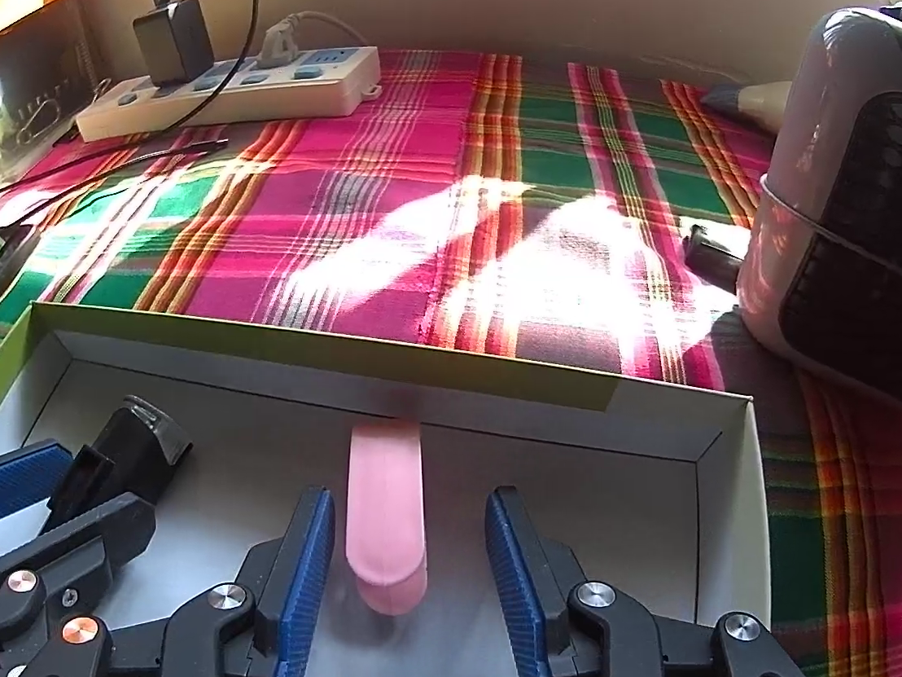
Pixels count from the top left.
Prompt: How wide is the pink pin from the gripper's point of view? [cm]
Response: 1.7 cm

Prompt: what is distance of the pink pin to the camera
[cm]
Response: 11.2 cm

